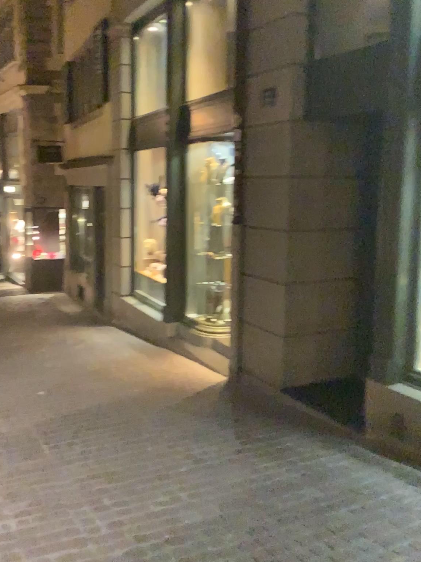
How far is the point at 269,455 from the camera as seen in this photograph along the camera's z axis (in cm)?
407

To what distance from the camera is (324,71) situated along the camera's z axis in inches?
188

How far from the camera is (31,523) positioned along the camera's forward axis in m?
3.16

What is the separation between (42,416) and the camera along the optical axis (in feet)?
16.1

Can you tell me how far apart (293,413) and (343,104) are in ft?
8.29

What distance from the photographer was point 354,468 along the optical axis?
3.83 metres

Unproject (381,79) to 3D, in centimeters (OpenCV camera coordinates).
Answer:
(123, -145, 417)

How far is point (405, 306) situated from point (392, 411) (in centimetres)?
73

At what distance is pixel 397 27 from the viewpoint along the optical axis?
3937 millimetres

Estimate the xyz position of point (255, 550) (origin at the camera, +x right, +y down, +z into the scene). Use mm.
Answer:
(216, 1299, 2899)

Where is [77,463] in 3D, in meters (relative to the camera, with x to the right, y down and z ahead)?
(-0.90, 1.23, 3.97)

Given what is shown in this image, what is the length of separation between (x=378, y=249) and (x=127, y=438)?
2305 mm

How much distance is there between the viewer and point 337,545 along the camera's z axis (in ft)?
9.67

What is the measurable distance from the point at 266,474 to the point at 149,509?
840 mm

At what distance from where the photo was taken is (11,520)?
10.5 ft

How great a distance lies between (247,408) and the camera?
16.5 feet
